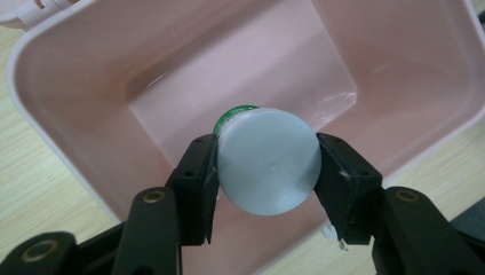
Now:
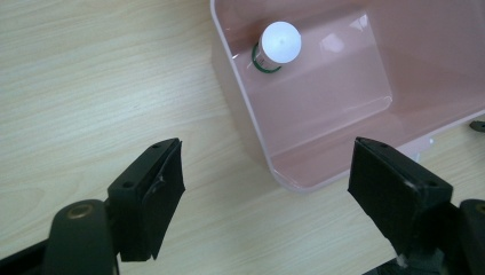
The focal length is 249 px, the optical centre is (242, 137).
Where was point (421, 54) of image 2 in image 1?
[378, 40]
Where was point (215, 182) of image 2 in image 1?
hidden
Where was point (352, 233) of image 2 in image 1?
[336, 251]
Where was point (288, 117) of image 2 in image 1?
hidden
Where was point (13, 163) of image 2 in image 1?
out of view
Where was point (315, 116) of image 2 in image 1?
hidden
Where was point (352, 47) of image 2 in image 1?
[296, 40]
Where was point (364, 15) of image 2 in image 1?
out of view
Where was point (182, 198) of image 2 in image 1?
hidden
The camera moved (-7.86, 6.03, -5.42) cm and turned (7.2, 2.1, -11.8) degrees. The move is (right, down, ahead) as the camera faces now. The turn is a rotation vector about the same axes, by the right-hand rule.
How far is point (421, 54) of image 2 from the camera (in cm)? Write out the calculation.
Match in image 1: (378, 40)
Lens distortion: small
With the camera's turn undone = (378, 40) rotated by (-7.2, -2.1, 11.8) degrees = (375, 103)
Shift in y = 103 − 54 = 49 px
Pixels from centre = 103 − 137 = -34 px
Depth = (focal length × move down − pixels from centre × move ahead) ÷ shift = (249 × 6.03 − (-34) × (-5.42)) ÷ 49 = (1501.47 − 184.28) ÷ 49 = 1317.19 ÷ 49 = 26.9 cm
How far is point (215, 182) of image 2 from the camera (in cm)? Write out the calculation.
Match in image 1: hidden, so can't triangulate
Depth ≈ 29.1 cm
